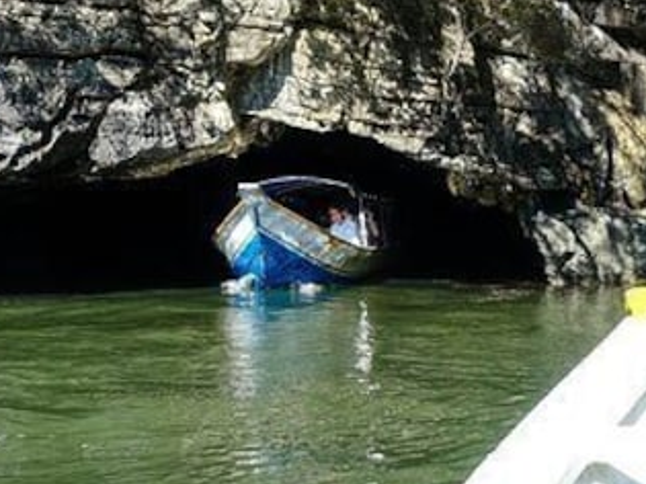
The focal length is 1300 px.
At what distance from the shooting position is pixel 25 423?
783 centimetres

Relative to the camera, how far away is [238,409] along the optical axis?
331 inches

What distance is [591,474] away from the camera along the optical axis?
3711mm

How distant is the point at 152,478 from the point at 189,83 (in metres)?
8.80

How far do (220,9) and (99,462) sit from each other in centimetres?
876

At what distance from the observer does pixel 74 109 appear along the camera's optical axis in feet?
46.5

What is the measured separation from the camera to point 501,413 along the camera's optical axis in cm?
841

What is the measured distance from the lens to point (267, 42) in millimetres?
14965

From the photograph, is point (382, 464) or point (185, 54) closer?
point (382, 464)

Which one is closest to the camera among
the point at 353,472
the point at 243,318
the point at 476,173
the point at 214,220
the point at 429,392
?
the point at 353,472

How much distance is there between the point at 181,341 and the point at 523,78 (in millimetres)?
7502

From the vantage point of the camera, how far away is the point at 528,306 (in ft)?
47.2

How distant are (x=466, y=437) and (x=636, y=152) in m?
10.6

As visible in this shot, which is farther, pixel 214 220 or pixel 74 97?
pixel 214 220

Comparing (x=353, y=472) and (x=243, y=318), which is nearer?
(x=353, y=472)

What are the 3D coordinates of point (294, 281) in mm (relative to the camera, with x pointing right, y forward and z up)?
(-364, 16086, -482)

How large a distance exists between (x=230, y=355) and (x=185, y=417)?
2559 mm

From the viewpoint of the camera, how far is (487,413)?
8419 mm

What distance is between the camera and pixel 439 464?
7.02 meters

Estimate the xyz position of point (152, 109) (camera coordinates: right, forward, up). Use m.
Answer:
(-1.94, 14.63, 1.51)

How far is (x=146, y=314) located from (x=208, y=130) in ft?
9.11

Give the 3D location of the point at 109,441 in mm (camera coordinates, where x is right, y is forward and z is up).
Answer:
(-1212, 7402, -1126)

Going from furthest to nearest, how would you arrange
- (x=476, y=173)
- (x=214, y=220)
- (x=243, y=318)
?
(x=214, y=220)
(x=476, y=173)
(x=243, y=318)
